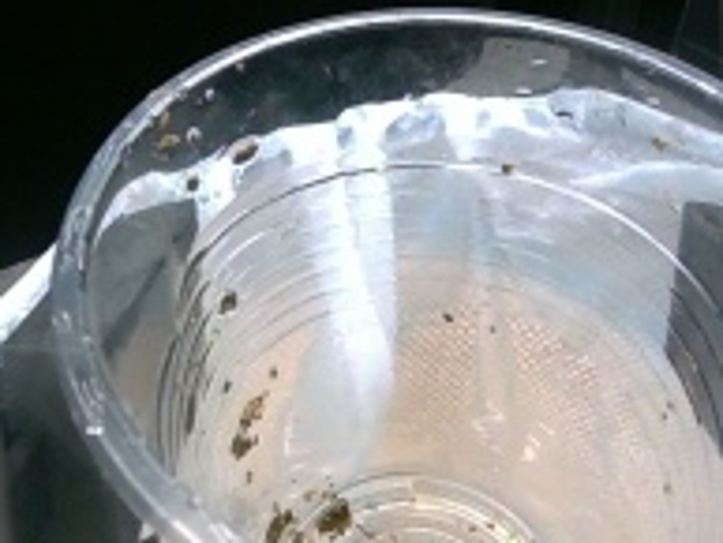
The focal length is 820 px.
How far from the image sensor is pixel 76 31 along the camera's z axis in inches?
42.29

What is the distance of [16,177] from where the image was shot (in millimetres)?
1138

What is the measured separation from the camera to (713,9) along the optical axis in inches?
61.03

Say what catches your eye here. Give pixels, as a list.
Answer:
- clear cup [473,372]

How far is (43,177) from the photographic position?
1160 millimetres
